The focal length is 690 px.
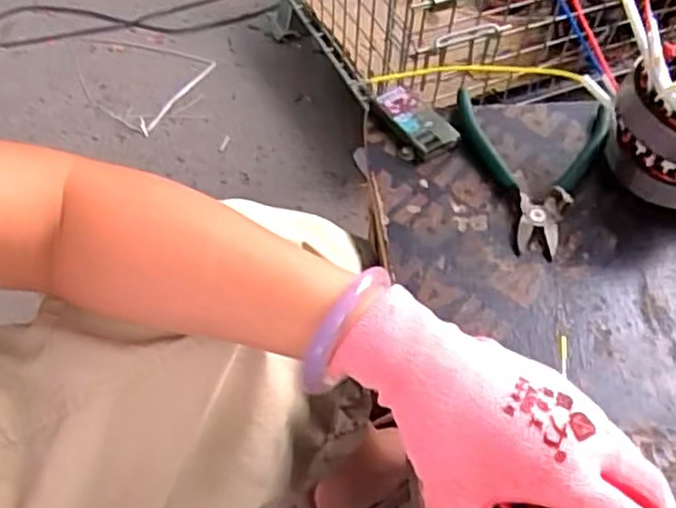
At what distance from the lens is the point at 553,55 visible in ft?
3.932

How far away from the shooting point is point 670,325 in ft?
1.402

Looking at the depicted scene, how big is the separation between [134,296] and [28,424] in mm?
102

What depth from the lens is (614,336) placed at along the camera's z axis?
42.2 centimetres

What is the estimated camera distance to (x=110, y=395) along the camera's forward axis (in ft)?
1.203

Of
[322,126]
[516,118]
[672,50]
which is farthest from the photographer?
[322,126]

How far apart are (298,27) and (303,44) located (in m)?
0.037

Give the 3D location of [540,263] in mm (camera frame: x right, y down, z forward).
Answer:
(133, 6, 452)

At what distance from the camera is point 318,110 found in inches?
54.59

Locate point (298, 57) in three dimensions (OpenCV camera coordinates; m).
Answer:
(-0.084, -0.416, 1.464)

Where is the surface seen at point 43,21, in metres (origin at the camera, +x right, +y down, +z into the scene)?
(-0.671, -0.530, 1.574)

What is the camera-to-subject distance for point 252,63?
1466 mm

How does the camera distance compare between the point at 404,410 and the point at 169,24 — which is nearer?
the point at 404,410

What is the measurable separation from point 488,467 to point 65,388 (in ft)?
0.732

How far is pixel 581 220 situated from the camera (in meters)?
0.473

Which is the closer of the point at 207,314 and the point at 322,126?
the point at 207,314

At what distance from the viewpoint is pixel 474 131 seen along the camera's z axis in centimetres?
50.8

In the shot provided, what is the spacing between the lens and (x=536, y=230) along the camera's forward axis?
460 mm

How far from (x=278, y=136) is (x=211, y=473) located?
983 millimetres

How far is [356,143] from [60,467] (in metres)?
1.000

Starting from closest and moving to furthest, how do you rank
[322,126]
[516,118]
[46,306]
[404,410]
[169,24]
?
[404,410]
[46,306]
[516,118]
[322,126]
[169,24]

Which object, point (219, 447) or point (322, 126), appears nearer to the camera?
point (219, 447)

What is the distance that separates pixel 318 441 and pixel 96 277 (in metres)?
0.240
